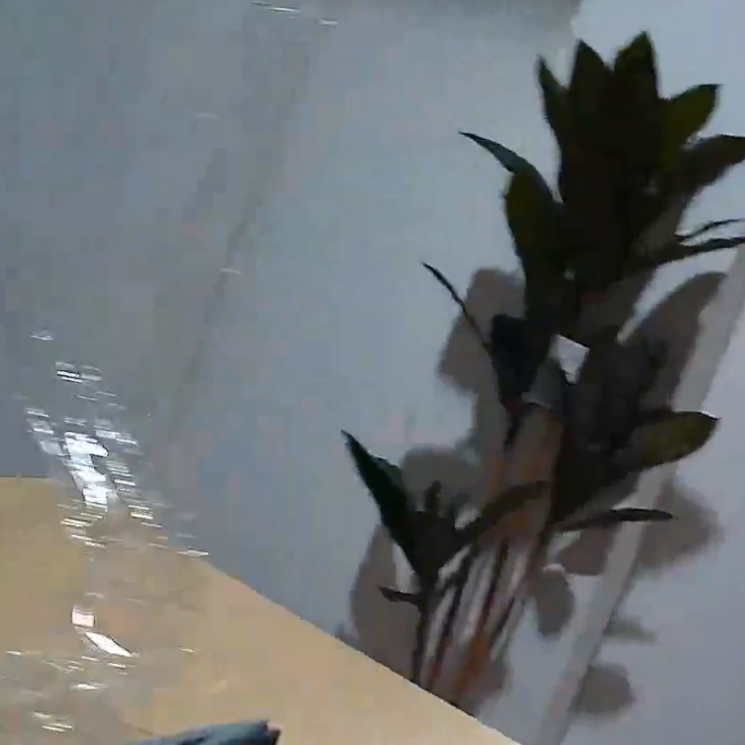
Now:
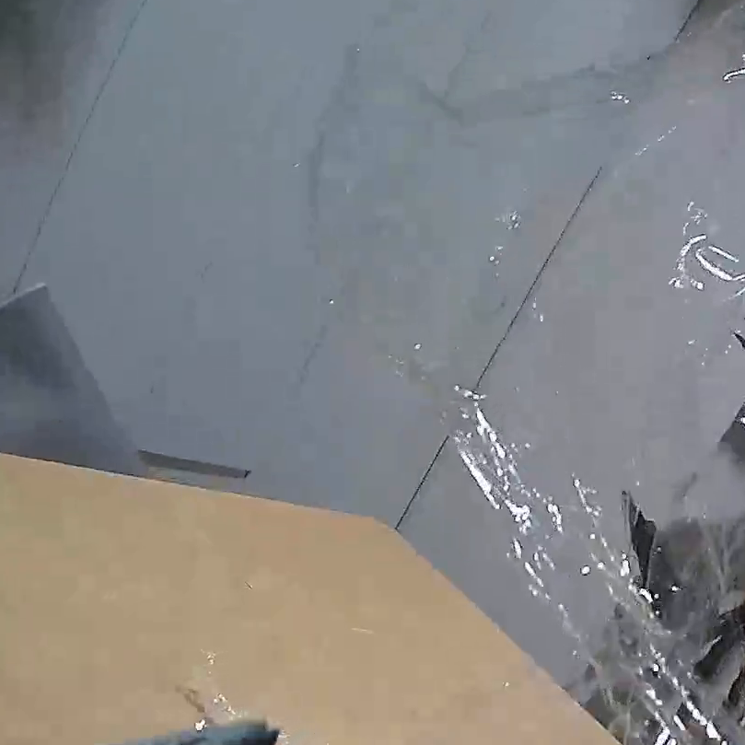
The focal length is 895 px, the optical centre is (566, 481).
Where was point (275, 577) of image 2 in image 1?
out of view
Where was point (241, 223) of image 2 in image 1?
out of view
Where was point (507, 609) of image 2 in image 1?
[268, 576]
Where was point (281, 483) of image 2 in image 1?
hidden
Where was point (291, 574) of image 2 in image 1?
out of view
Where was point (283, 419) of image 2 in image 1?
out of view
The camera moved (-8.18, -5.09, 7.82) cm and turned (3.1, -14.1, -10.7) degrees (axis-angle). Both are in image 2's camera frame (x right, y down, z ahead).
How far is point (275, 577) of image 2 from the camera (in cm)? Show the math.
Same point in image 1: out of view, so can't triangulate
Depth by eye ≈ 52.9 cm
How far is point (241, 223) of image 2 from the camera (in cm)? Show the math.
Same point in image 1: out of view, so can't triangulate
Depth by eye ≈ 215.3 cm
